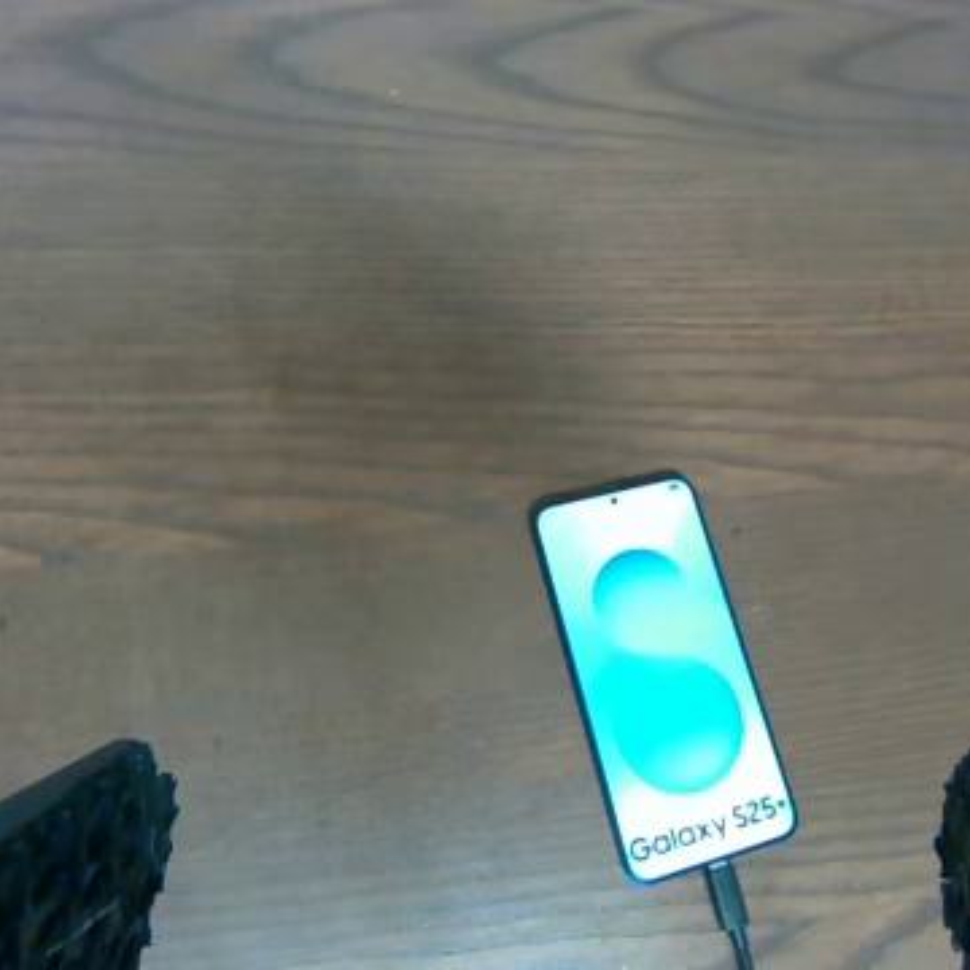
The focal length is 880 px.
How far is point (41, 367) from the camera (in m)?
0.363
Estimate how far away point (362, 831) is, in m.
0.332
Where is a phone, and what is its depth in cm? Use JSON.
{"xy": [674, 718], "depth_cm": 36.0}
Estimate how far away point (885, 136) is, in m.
0.494
